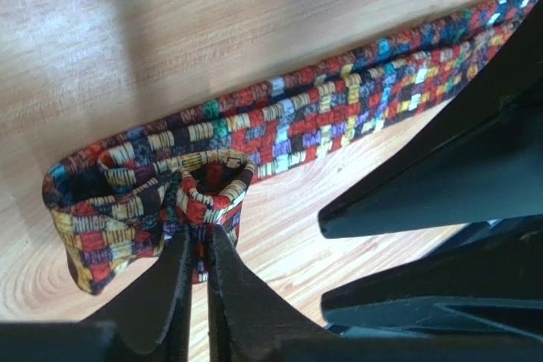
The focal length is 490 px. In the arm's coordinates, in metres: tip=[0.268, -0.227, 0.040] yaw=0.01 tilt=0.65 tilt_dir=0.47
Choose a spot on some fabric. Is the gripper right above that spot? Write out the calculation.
Fabric: at (154, 181)
Going straight down, the gripper lands at: (146, 178)
Offset right in the picture: about -0.009 m
Offset up in the picture: about 0.015 m
Picture right, in the arm's axes = (cos(yaw), sin(yaw)) = (cos(0.01), sin(0.01)) = (1.000, 0.010)
Picture up, in the arm's axes = (-sin(yaw), cos(yaw)) = (-0.010, 1.000)
Move = offset right * picture right + offset up * picture up = -0.009 * (1.000, 0.010) + 0.015 * (-0.010, 1.000) = (-0.009, 0.015) m
New position = tip + move = (0.268, -0.227) + (-0.009, 0.015) = (0.259, -0.212) m
Distance to move = sqrt((-0.009)^2 + 0.015^2) = 0.017 m
Lined up (within 0.02 m)? 0.017 < 0.02, so yes
